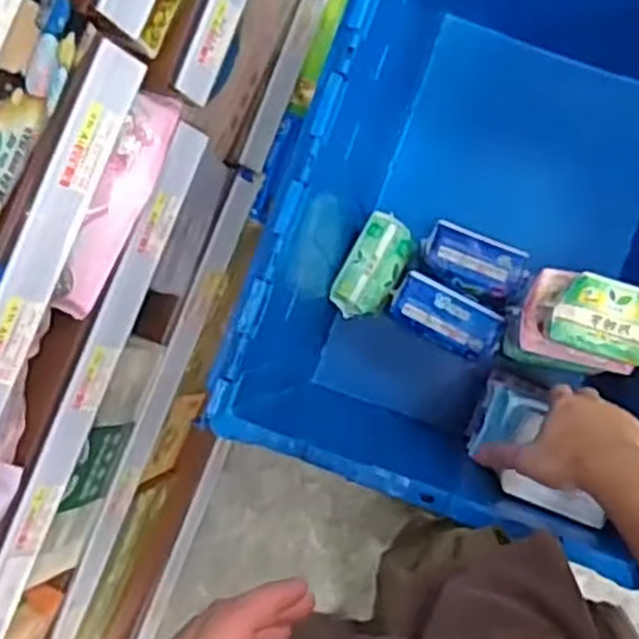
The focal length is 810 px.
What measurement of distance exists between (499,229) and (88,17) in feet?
2.196

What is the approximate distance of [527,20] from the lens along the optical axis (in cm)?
104.4

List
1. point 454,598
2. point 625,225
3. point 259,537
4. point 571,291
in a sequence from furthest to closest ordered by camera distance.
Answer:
point 259,537 → point 625,225 → point 571,291 → point 454,598

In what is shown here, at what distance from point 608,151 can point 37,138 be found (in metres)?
0.771

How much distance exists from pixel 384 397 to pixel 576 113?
470 millimetres

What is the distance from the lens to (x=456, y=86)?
109.4 centimetres

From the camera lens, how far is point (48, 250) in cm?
61.8

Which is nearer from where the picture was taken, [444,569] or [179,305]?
[444,569]

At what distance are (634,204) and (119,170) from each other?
2.197 ft

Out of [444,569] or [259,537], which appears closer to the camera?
[444,569]

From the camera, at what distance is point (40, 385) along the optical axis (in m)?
0.795

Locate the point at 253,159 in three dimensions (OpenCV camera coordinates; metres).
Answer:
(-0.086, -0.215, 1.098)

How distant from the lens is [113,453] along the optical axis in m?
1.027

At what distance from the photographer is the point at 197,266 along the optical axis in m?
1.057

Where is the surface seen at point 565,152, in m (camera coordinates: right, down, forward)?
(0.341, -0.231, 1.087)

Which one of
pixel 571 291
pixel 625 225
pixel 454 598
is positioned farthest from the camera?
pixel 625 225

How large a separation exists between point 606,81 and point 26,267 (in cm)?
80.4

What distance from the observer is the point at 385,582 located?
62.5 centimetres

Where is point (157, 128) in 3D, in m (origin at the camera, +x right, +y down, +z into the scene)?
(-0.148, -0.176, 0.761)

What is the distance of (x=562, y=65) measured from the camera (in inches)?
42.30

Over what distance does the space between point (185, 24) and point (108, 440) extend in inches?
19.63

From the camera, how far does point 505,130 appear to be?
110.5 cm

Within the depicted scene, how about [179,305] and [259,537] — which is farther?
[259,537]
